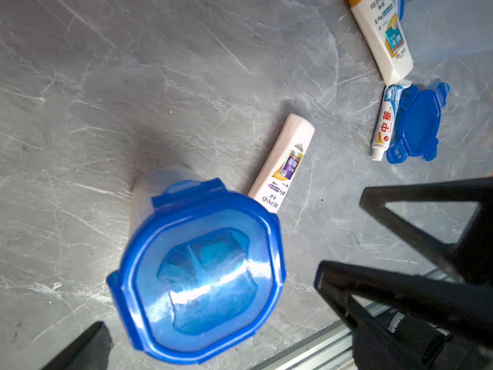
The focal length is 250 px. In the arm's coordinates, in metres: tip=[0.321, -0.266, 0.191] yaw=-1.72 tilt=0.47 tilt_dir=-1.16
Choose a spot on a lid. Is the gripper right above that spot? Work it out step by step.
Lid: at (200, 270)
Where the gripper would land: (212, 294)
Offset right in the image ≈ -0.005 m
Offset up in the image ≈ 0.012 m
Image right, in the arm's axes = (cos(yaw), sin(yaw)) = (cos(-1.72), sin(-1.72)) = (-0.149, -0.989)
Image up, in the arm's axes = (-sin(yaw), cos(yaw)) = (0.989, -0.149)
Move = offset right · image right + offset up · image up = -0.005 · (-0.149, -0.989) + 0.012 · (0.989, -0.149) = (0.013, 0.003) m
Target = tip + move = (0.321, -0.266) + (0.013, 0.003) = (0.334, -0.263) m
Distance to move = √(0.013² + 0.003²) = 0.013 m
Lined up (within 0.02 m)? 0.013 < 0.02, so yes
